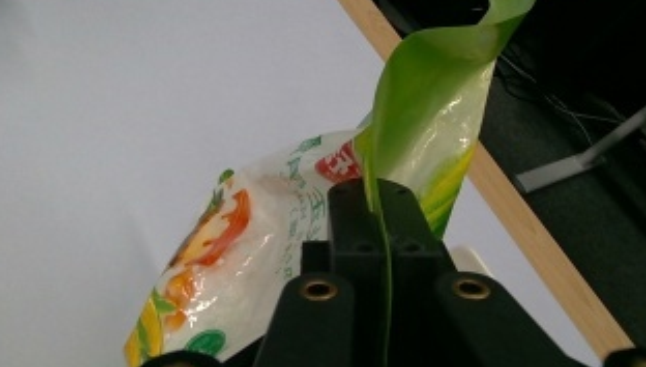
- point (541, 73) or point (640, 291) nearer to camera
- point (640, 291)
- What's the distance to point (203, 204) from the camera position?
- about 13.8 inches
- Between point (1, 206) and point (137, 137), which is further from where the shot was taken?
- point (137, 137)
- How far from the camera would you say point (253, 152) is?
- about 15.4 inches
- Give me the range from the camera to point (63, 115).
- about 13.8 inches
